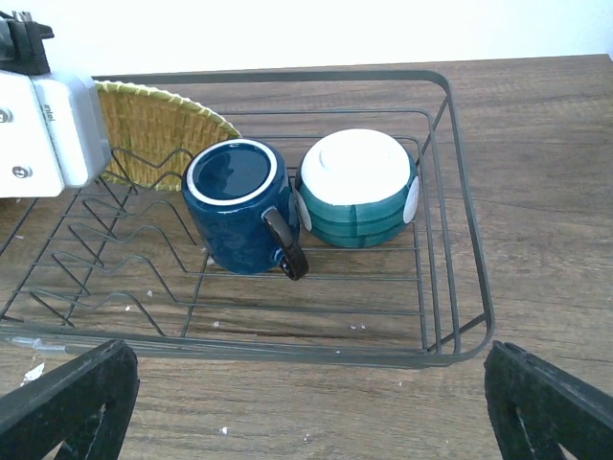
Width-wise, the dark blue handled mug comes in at 7.9 centimetres.
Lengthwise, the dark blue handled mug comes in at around 11.4 centimetres.
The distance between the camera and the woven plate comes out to 30.2 centimetres.
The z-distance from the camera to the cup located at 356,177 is 30.2 centimetres.
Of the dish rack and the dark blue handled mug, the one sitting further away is the dish rack.
